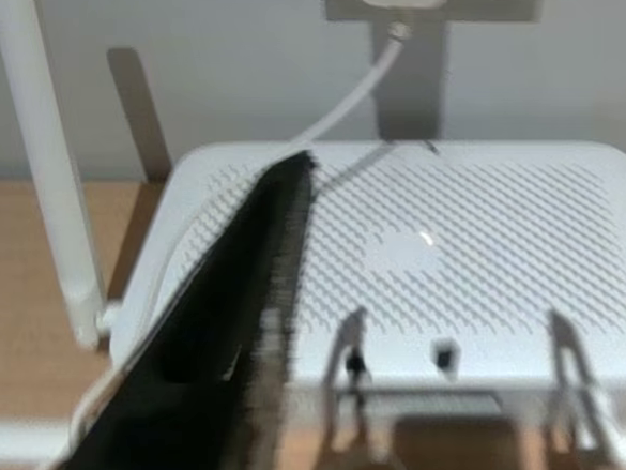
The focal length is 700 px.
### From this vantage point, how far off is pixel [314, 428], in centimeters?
26.4cm.

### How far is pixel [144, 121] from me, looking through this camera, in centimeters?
32.7cm.

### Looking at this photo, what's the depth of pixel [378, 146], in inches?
12.5in.

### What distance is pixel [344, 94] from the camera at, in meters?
0.302m.

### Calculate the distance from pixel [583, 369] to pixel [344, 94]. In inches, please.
5.9in.

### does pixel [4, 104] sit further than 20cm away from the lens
Yes.

